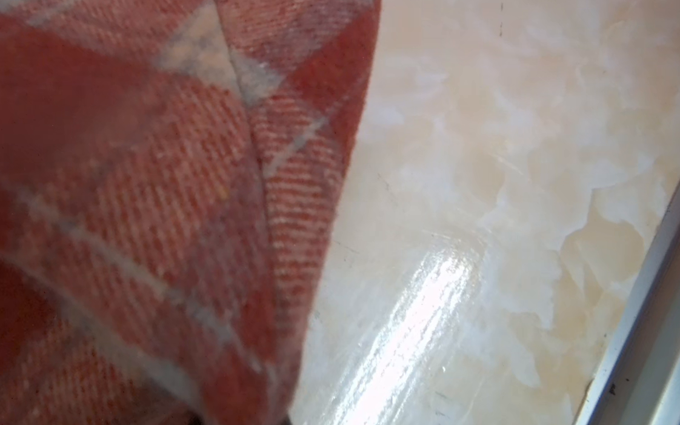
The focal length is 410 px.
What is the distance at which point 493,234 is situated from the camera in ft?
0.62

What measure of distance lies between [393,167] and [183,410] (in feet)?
0.40

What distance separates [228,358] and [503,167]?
151 mm

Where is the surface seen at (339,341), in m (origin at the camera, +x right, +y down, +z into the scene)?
(-0.002, 0.044, 0.163)

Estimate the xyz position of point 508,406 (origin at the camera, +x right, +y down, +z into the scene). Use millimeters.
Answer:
(57, 64, 178)

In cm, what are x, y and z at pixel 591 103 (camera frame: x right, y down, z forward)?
(10.9, -4.9, 21.3)

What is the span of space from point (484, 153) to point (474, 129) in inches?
0.41

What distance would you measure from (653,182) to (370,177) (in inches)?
4.89

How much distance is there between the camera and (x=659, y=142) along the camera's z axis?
219 millimetres

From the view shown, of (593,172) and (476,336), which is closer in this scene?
(476,336)

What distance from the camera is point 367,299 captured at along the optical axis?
6.66 inches

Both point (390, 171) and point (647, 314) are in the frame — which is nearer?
point (390, 171)

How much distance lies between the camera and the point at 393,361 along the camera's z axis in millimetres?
168

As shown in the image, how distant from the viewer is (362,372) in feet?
0.54

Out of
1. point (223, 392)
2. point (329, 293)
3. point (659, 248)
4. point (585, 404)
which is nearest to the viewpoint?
point (223, 392)

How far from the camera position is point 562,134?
0.677 feet

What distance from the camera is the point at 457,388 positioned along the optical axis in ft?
0.57

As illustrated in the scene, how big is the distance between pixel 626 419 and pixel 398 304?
94mm

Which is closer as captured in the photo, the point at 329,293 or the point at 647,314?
the point at 329,293

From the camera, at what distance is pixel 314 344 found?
16.0 centimetres

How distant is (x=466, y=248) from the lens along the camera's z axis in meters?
0.18

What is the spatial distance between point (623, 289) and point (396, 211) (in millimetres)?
94

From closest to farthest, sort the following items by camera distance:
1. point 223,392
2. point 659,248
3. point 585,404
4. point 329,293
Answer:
point 223,392
point 329,293
point 585,404
point 659,248
